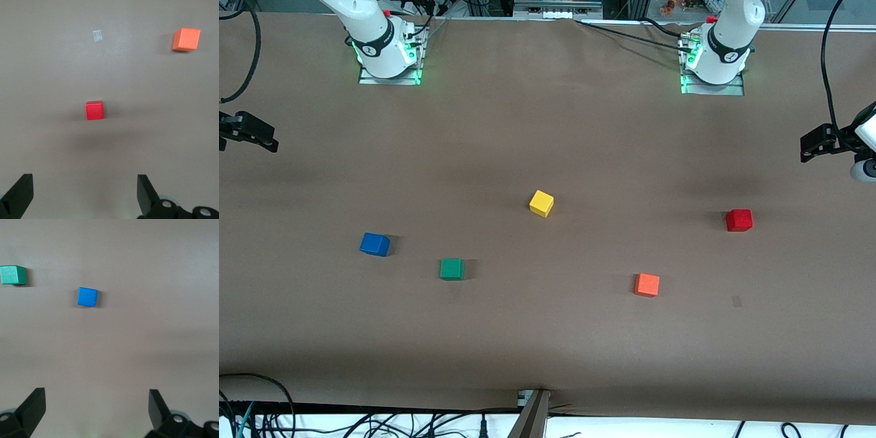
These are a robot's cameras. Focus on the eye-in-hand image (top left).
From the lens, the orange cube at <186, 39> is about 0.482 metres away.
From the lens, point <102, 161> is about 0.596 metres away.
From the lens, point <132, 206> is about 0.634 metres away.
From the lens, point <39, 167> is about 0.595 metres away.
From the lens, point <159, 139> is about 0.584 metres away.
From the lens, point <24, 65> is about 0.525 metres away.
